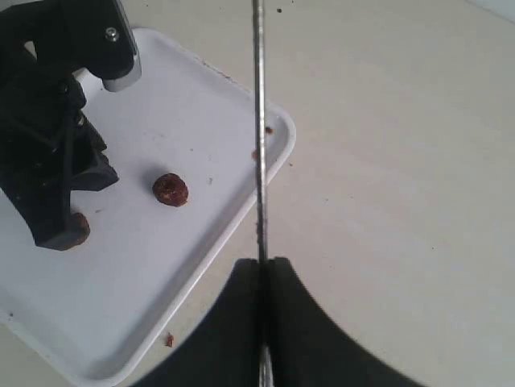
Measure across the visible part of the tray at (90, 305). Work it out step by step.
Actual span ≈ 26.1 cm
Opposite edges: (22, 340), (217, 71)
Apparent span = √((217 − 22)² + (340 − 71)²) = 332 px
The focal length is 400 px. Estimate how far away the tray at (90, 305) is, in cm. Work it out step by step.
Depth = focal length × actual span / apparent span = 400 × 26.1 / 332 = 31.4 cm
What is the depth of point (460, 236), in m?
0.317
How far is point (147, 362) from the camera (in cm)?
28.8
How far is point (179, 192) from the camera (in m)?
0.308
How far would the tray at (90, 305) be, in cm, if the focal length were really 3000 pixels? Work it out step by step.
Depth = focal length × actual span / apparent span = 3000 × 26.1 / 332 = 235.8 cm
